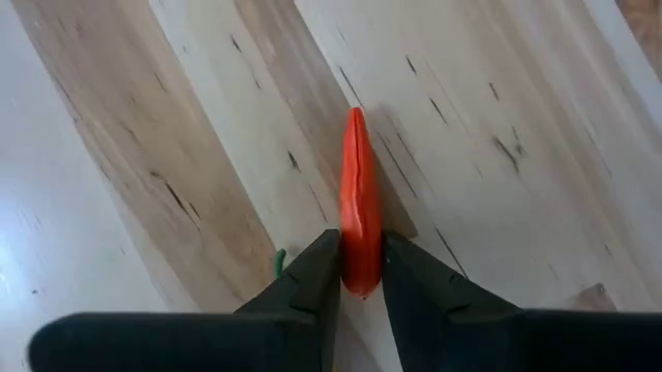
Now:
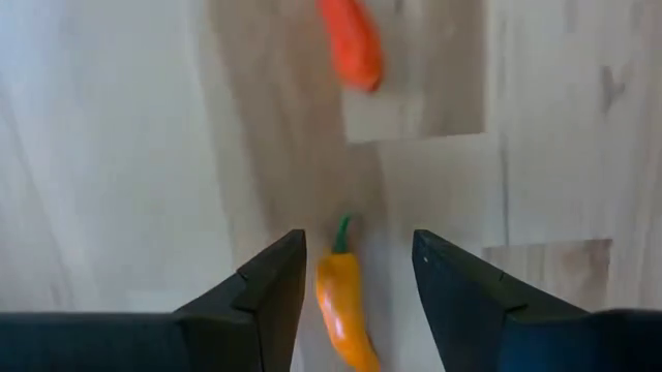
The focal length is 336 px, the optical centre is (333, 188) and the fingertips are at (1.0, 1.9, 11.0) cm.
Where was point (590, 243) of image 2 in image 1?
[583, 294]
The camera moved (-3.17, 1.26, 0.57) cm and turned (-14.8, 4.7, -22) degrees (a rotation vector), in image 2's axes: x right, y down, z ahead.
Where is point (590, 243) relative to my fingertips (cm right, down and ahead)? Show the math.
Same point in image 1: (583, 294)
Lens distortion: small
Corrected for the turn = (583, 294) rotated by (14.8, -4.7, 22) degrees = (492, 273)
Parallax in x = 492 - 590 = -98 px
Pixels from centre = 492 - 333 = 159 px
Depth = (focal length * move right - pixels from centre * move ahead) / parallax = (336 * (-3.17) - 159 * 0.57) / (-98) = (-1065.12 - 90.63) / (-98) = -1155.75 / (-98) = 11.8 cm
Right of the camera ~ 9.2 cm
Down from the camera ~ 1.9 cm
Offset = (right, down, depth) - fingertips = (9.2, 1.9, 11.8) - (1.0, 1.9, 11.0) = (8.2, 0.0, 0.8) cm
Between the fingers? no
